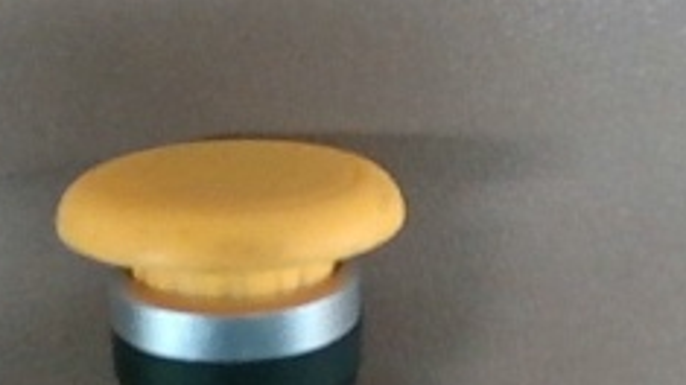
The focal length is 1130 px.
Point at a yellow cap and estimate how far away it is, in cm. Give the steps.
Pixel: (234, 223)
Endpoints: (56, 223), (401, 223)
Apparent size = 401 - 56 = 345 px
Physical size ≈ 3.8 cm
Distance from the camera = focal length · physical size / apparent size = 1130 · 3.8 / 345 = 12.4 cm
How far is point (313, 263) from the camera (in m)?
0.124
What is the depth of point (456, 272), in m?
0.149
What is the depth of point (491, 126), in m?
0.144
